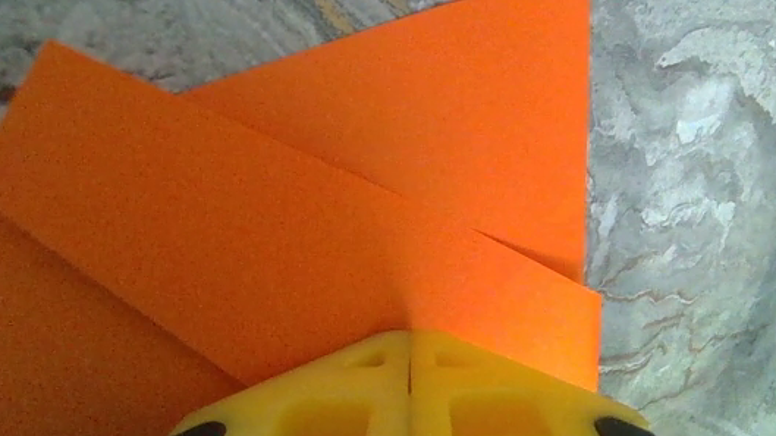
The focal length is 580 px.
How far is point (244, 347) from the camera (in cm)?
7.0
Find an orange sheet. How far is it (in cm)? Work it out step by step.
Location: (261, 253)
Edges: (237, 377), (331, 166)
Span in pixels = √((331 - 237)² + (377 - 166)²) = 231 px
Actual span ≈ 2.9 cm
Distance = focal length · actual span / span in pixels = 580 · 2.9 / 231 = 7.3 cm
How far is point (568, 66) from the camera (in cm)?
9.2
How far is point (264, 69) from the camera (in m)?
0.06
